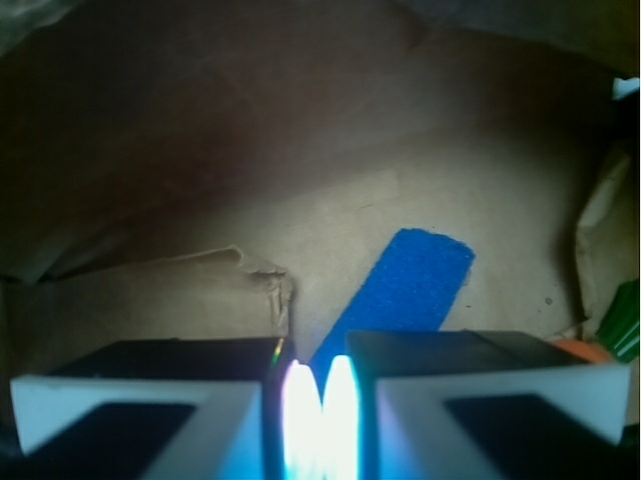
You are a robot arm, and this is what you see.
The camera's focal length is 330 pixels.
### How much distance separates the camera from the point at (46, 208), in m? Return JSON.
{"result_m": 0.095}

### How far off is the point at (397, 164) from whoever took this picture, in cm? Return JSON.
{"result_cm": 12.6}

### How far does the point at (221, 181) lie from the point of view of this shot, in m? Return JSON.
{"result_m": 0.123}

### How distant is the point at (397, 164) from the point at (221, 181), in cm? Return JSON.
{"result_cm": 6.7}

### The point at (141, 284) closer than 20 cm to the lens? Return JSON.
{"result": true}

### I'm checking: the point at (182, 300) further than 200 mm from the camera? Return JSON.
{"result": false}

